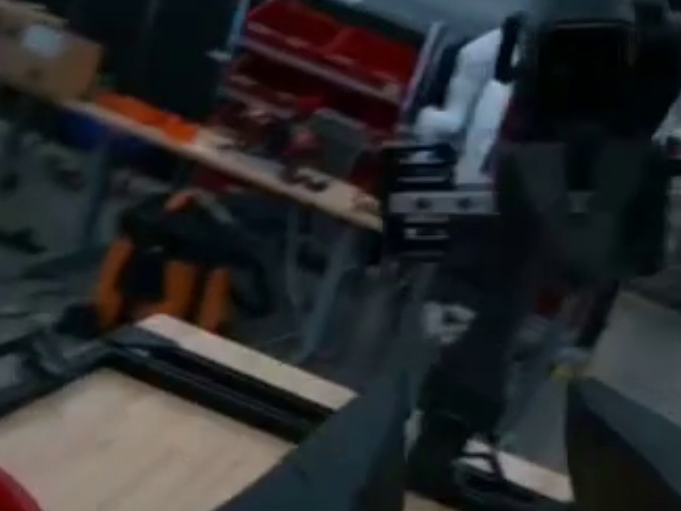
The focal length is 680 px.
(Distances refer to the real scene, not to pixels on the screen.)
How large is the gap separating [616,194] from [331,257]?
10.732 ft

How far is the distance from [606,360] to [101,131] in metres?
3.17

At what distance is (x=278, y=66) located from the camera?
4.11m

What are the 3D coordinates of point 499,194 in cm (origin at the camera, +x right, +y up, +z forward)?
(6.8, 2.6, 28.5)

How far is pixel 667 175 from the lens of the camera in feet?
0.88

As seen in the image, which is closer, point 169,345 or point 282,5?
point 169,345

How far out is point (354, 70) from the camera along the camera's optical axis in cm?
399.8

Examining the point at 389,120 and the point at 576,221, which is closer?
the point at 576,221

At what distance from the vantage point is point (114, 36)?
4.37 m

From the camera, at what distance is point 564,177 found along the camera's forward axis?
0.27m

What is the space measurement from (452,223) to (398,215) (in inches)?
1.04

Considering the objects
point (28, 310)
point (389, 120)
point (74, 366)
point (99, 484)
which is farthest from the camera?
point (389, 120)

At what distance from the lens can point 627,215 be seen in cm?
26.3

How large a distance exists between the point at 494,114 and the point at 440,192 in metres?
2.41

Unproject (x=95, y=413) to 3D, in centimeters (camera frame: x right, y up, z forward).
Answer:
(-23.0, -15.1, 67.7)

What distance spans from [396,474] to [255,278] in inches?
120.36

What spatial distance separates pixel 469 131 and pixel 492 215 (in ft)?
8.05

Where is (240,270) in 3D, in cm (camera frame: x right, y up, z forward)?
(-41.7, -6.7, 301.8)

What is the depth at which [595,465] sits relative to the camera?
0.08 metres

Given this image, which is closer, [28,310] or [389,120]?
[28,310]

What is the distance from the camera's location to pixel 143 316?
2.83 meters

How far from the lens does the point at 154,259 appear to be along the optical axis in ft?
9.10

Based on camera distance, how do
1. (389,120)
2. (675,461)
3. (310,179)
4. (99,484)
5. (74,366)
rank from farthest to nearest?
(389,120) > (310,179) > (74,366) > (99,484) > (675,461)
